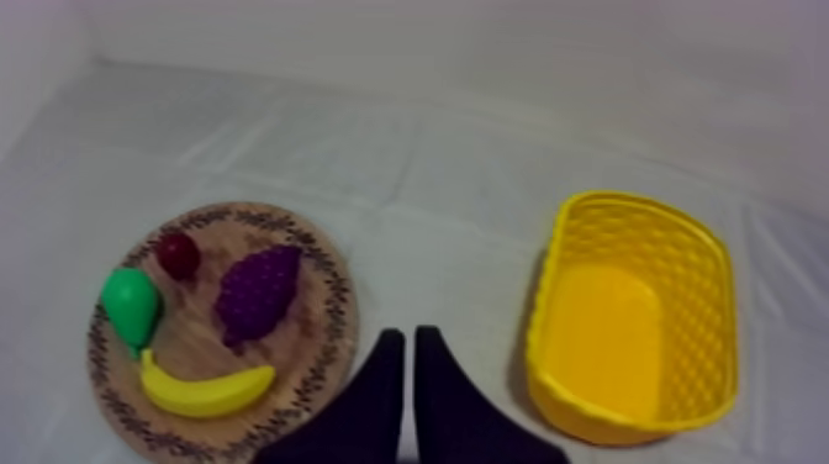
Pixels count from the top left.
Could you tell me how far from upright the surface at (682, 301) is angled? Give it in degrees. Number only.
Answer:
17
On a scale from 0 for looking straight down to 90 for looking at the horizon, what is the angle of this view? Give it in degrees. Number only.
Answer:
36
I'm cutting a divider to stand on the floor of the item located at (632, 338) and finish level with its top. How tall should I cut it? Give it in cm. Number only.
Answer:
11
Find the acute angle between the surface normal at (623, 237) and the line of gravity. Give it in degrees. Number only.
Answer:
83
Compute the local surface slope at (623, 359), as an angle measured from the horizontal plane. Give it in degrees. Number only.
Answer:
1
